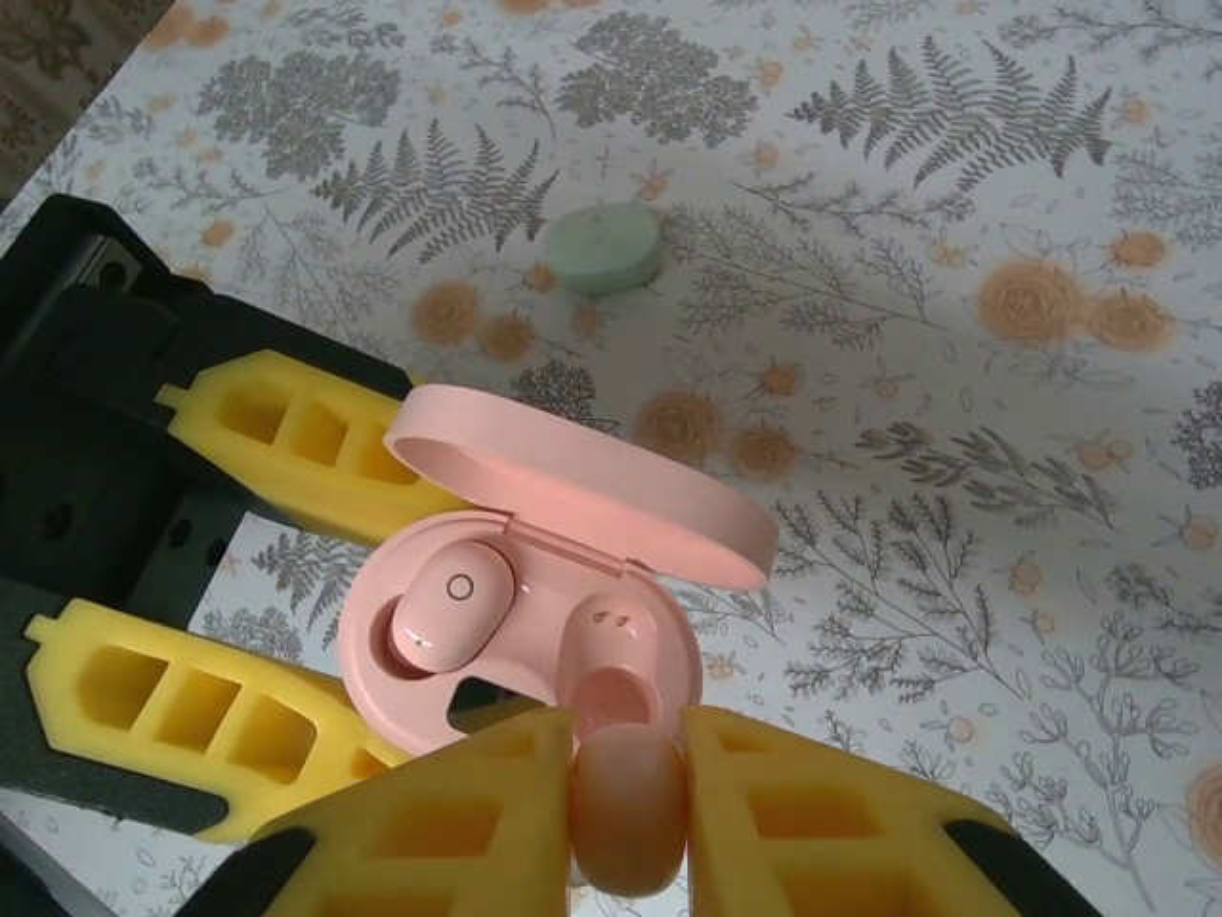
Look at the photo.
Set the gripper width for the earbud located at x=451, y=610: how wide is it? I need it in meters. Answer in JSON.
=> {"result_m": 0.015}
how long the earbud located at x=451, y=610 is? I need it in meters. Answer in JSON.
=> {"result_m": 0.022}
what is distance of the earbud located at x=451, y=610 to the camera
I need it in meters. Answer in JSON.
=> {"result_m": 0.113}
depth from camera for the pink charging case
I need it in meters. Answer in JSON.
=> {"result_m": 0.120}
